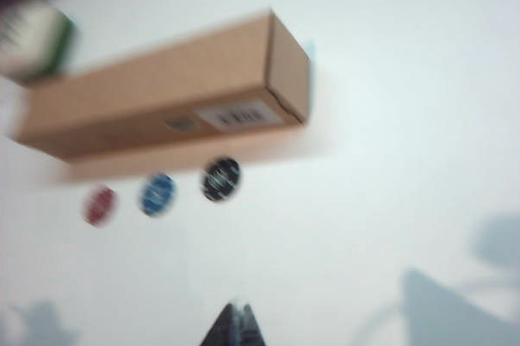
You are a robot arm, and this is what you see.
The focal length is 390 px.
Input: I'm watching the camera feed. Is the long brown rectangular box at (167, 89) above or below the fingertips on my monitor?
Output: The long brown rectangular box at (167, 89) appears above the fingertips in the photo.
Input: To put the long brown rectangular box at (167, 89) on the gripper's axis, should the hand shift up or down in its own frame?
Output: It's down.
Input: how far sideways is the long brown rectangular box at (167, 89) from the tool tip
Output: Should be 7.6 centimeters left.
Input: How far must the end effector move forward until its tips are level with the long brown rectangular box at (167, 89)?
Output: Approximately 21.3 centimeters.
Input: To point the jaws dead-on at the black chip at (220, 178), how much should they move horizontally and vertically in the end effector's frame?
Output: Go 3.9 centimeters left and 10.4 centimeters down.
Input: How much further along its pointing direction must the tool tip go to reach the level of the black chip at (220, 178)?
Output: Around 20.0 centimeters forward.
